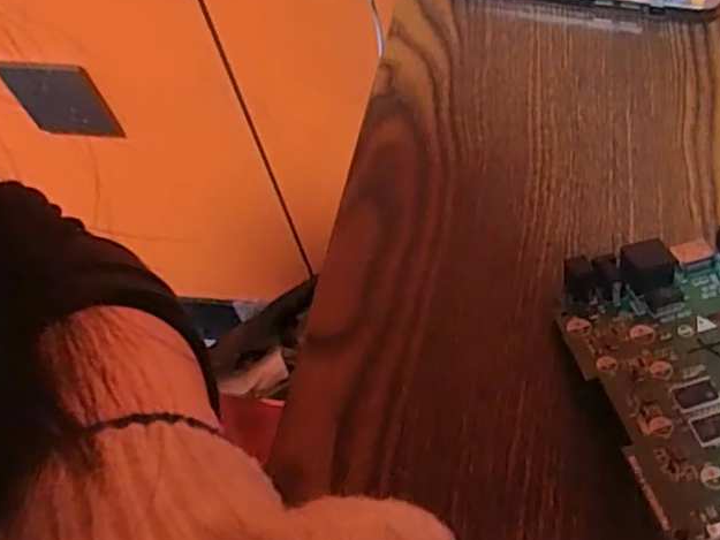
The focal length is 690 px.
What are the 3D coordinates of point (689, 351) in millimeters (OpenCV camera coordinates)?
(111, 27, 217)

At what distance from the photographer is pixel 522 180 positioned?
0.29m

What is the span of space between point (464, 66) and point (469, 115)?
34mm

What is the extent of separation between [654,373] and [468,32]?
0.694 ft

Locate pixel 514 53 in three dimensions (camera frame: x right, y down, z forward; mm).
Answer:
(76, -106, 330)

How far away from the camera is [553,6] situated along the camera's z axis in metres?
0.34

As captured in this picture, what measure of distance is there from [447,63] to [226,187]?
49.8 cm

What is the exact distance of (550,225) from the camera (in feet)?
0.90

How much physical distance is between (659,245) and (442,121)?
0.384 ft

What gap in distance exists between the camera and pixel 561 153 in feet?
0.96

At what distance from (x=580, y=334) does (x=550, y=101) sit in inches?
4.90

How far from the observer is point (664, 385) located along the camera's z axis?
210 millimetres

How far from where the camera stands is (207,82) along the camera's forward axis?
725mm

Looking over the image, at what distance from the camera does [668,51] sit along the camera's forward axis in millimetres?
312

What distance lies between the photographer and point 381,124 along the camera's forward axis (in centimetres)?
31.6

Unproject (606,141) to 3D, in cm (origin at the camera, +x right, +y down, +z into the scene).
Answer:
(10.9, -5.7, 29.0)

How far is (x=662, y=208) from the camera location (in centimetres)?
26.6
